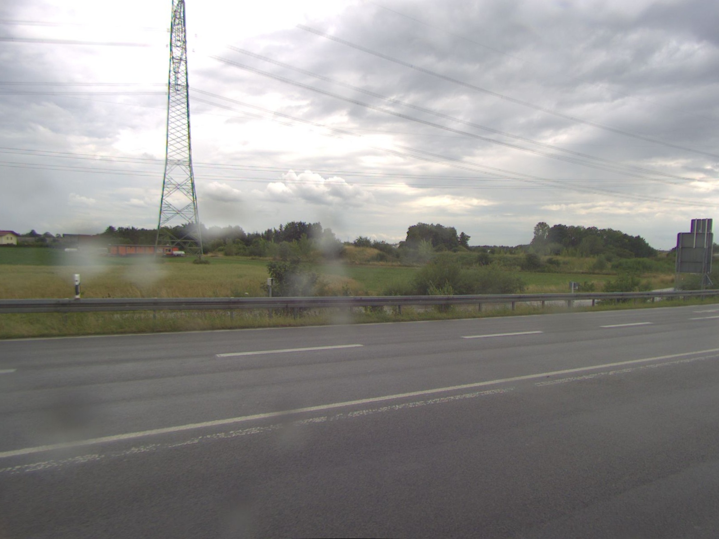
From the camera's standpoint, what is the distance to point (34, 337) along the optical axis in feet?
29.6

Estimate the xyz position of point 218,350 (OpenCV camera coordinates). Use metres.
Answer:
(-2.57, 1.41, 8.00)

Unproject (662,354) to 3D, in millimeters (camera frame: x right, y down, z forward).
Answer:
(5923, 1594, 8767)

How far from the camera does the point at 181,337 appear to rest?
9436 millimetres

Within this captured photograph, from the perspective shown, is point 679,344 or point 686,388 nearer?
point 686,388

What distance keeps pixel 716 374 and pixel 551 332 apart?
4.38m

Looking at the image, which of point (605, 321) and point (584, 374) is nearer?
point (584, 374)

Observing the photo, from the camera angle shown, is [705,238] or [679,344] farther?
[705,238]

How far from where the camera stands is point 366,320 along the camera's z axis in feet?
43.4

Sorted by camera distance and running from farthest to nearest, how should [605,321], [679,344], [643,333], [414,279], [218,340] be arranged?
[414,279] → [605,321] → [643,333] → [679,344] → [218,340]

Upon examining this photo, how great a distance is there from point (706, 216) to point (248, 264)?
4117 cm

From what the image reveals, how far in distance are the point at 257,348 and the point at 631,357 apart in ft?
22.8

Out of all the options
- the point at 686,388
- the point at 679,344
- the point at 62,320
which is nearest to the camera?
the point at 686,388

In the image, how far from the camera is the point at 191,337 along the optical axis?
943 centimetres

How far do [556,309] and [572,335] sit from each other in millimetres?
8068

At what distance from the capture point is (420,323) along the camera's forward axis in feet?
41.8

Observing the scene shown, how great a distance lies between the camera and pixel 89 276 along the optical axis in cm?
3314

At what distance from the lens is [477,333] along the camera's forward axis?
35.5ft

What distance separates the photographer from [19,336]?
920cm

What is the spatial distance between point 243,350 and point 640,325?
1141cm

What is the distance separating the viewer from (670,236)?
32.7m

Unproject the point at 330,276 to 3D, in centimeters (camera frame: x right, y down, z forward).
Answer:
(-271, 65, 4165)

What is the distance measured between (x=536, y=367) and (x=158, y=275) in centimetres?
3436
